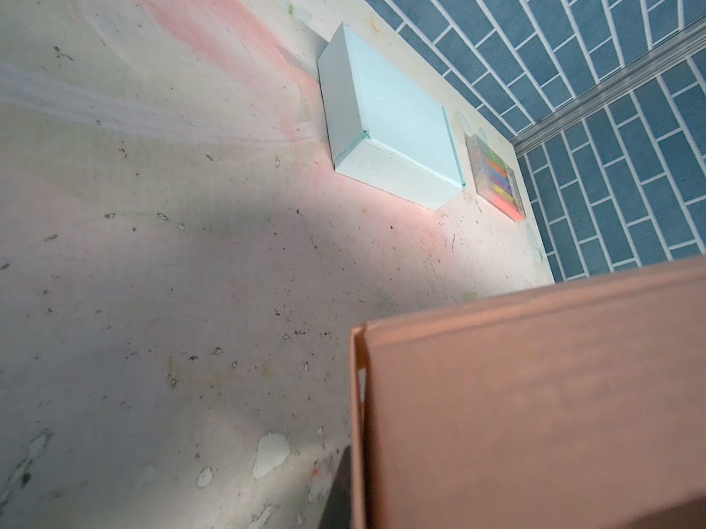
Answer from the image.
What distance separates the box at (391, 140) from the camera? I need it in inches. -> 10.1
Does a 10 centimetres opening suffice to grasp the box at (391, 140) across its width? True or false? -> false
